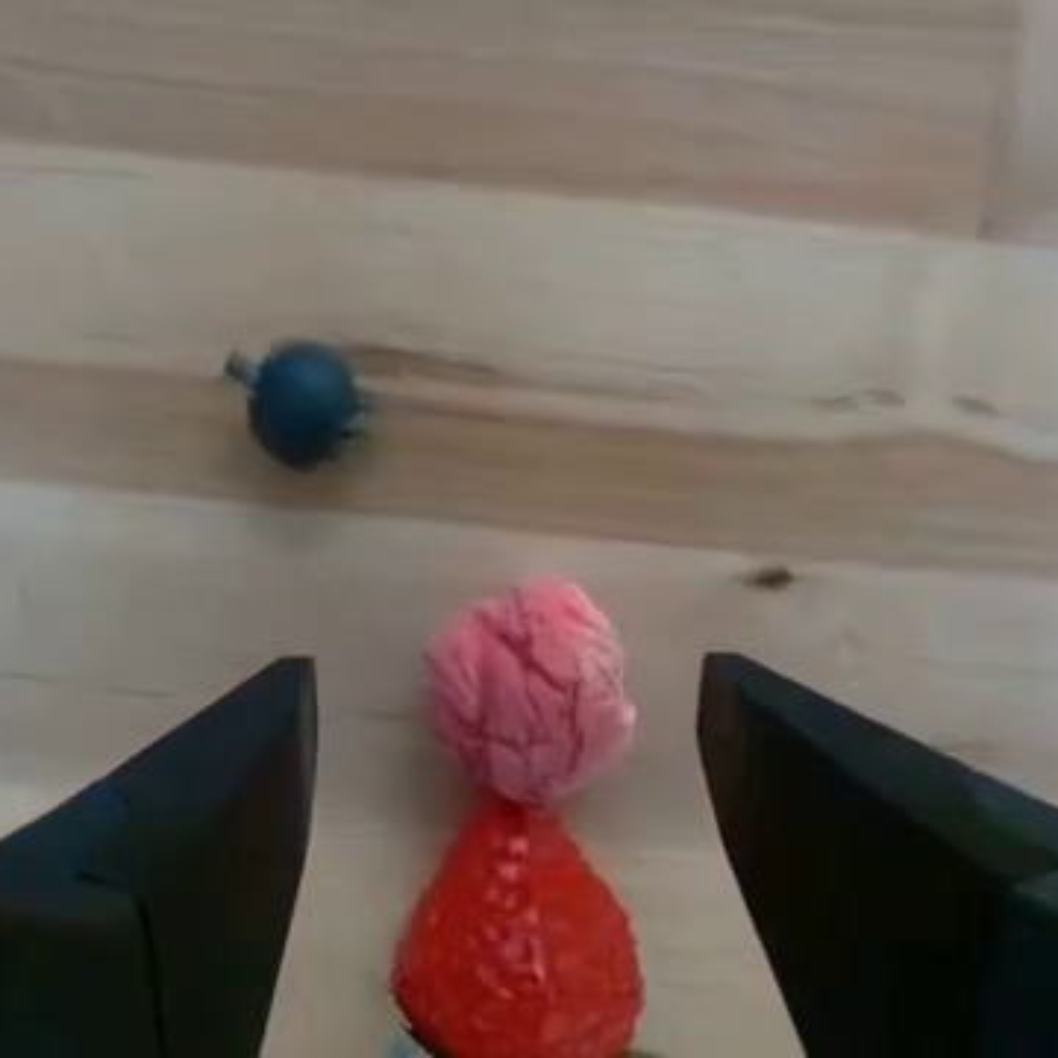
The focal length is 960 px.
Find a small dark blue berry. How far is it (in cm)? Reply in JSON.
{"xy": [304, 392], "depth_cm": 12.0}
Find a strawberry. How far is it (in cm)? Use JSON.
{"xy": [518, 968], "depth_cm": 11.5}
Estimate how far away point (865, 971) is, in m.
0.073
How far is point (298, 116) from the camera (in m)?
0.124
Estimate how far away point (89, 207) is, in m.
0.126
